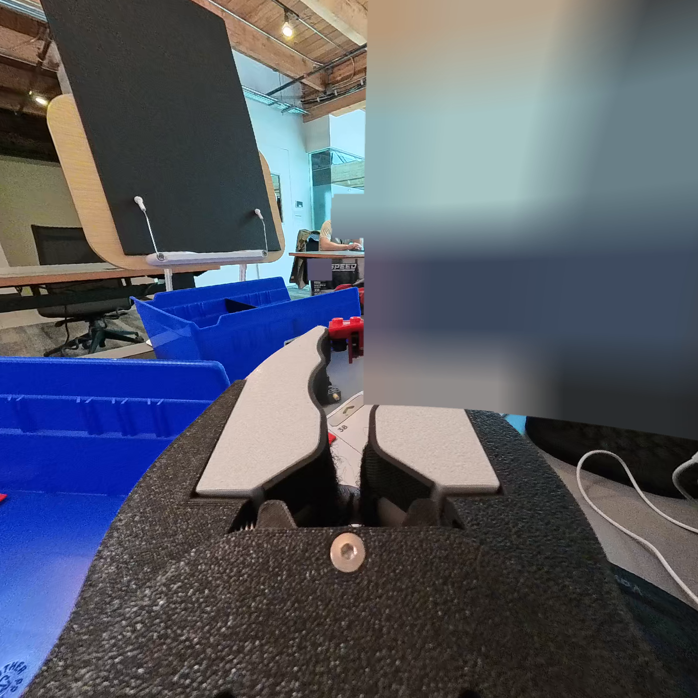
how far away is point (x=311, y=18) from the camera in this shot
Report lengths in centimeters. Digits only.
354.8

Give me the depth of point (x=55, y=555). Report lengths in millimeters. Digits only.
173

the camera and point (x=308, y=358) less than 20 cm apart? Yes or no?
yes

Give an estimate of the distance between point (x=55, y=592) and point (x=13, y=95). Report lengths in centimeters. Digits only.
761.8

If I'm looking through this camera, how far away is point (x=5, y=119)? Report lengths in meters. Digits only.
4.504

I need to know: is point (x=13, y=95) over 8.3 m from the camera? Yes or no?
no

